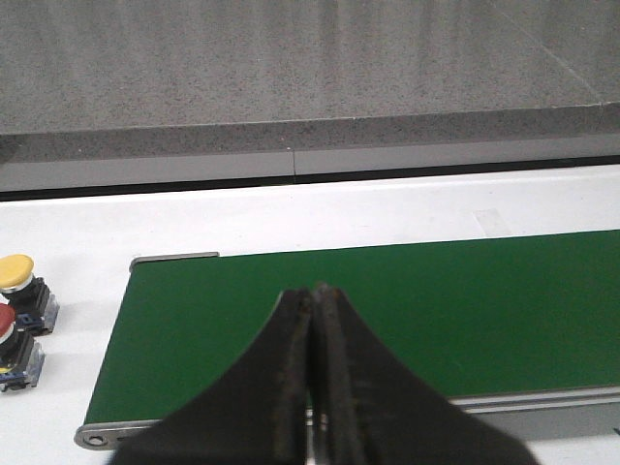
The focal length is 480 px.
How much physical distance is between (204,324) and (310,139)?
0.937 ft

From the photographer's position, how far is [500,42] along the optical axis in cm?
73.3

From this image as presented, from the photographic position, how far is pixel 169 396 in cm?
33.0

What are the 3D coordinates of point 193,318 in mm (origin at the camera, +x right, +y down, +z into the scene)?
(-94, 84, 381)

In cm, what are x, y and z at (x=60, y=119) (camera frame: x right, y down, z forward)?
(-30.0, -11.2, 57.7)

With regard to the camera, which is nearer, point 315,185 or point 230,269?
point 230,269

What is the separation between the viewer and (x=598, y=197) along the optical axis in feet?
1.938

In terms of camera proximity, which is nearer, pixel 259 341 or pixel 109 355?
pixel 259 341

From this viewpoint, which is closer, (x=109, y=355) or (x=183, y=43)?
(x=109, y=355)

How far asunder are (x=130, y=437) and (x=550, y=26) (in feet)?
2.680

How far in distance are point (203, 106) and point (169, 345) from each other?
33.3 centimetres

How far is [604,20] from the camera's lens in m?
0.787

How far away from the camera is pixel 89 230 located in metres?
0.566

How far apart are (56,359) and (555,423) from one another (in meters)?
0.418

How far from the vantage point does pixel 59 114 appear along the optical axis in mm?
586

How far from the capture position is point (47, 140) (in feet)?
1.850

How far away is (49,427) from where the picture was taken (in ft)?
1.259
